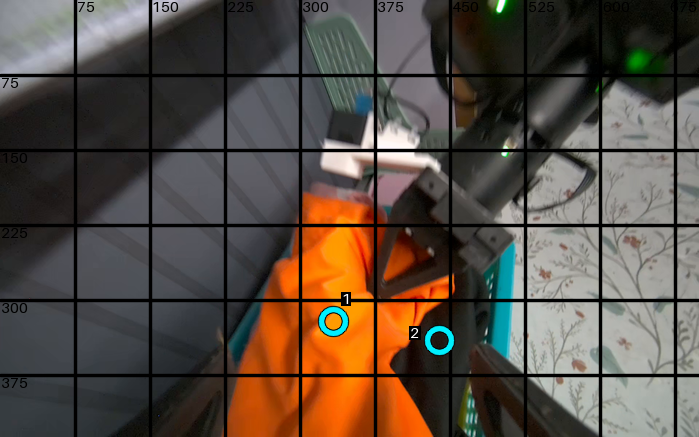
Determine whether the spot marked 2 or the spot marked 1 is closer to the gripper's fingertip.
The spot marked 1
